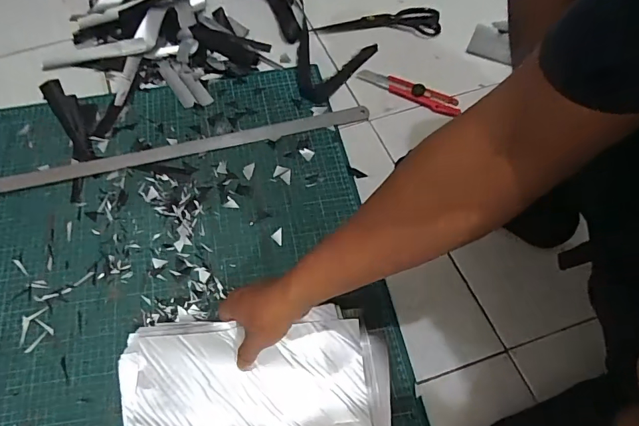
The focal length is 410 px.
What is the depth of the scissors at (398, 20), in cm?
78.0
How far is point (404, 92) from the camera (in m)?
0.688
